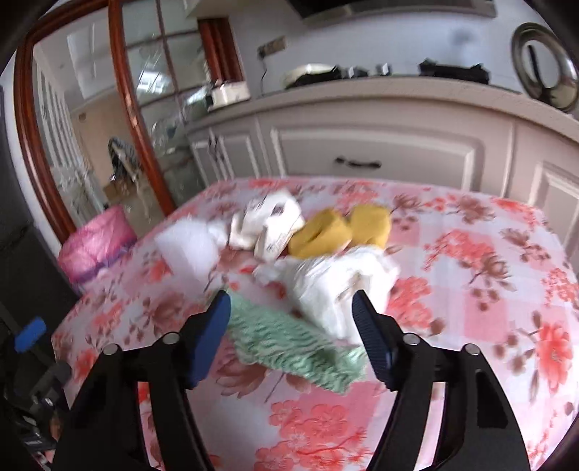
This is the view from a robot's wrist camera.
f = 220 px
Please identify which of pixel [304, 375] and pixel [156, 72] is nearest the camera.
A. pixel [304, 375]
B. pixel [156, 72]
=> A
Quick one: pixel [290, 379] or pixel [422, 240], which is farther out from the camera?
A. pixel [422, 240]
B. pixel [290, 379]
=> A
How far off is pixel [173, 355] from whoever took this picture?
A. 1.8 cm
B. 6.5 cm
C. 3.4 cm
D. 12.6 cm
=> B
